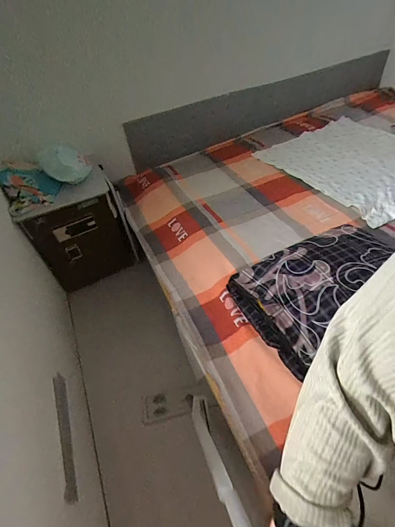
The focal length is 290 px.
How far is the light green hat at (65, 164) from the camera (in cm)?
150.2
